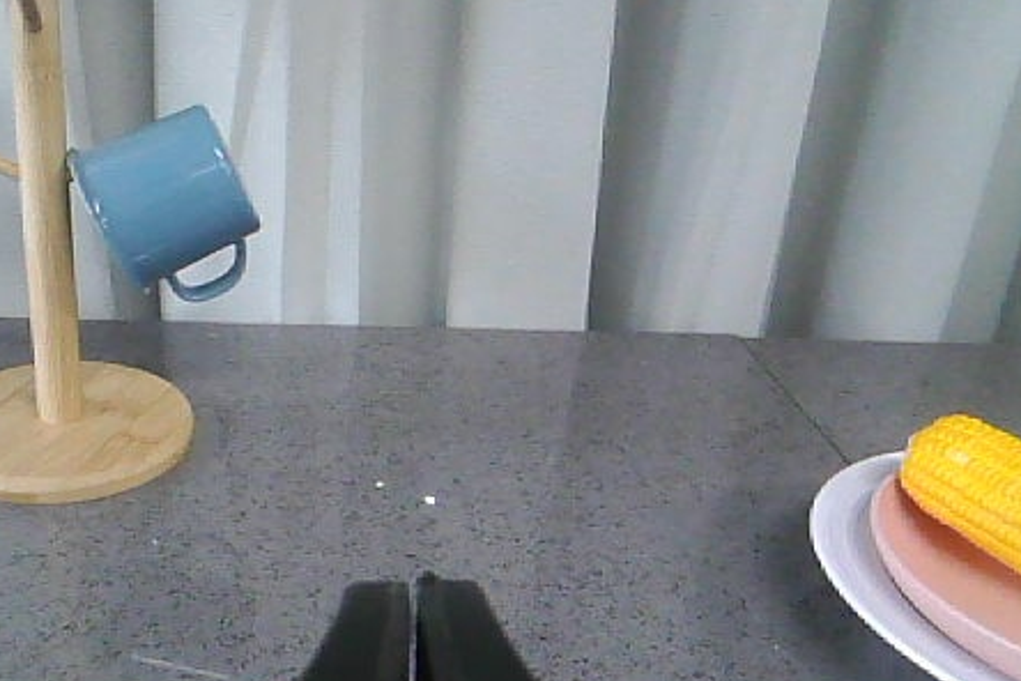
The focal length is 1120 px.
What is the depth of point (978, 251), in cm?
77.9
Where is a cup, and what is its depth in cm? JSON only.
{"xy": [164, 187], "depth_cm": 51.0}
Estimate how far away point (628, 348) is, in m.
0.74
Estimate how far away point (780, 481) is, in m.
0.60
